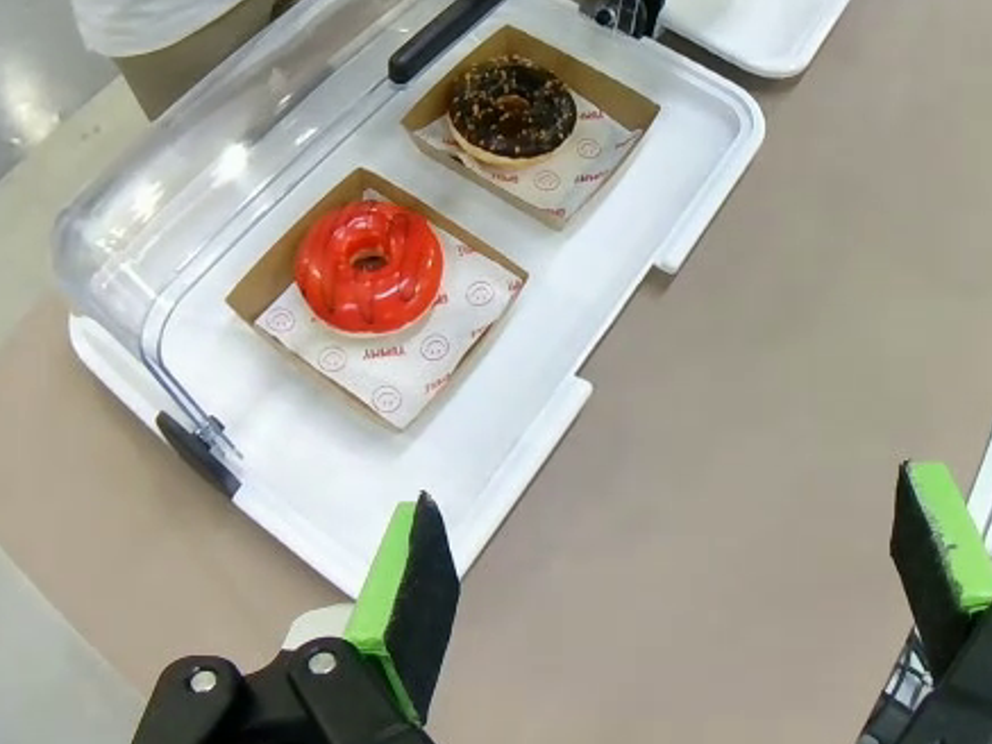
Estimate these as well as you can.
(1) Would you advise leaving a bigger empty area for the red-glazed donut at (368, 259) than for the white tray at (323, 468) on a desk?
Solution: no
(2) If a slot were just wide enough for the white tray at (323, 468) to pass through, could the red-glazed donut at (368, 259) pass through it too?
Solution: yes
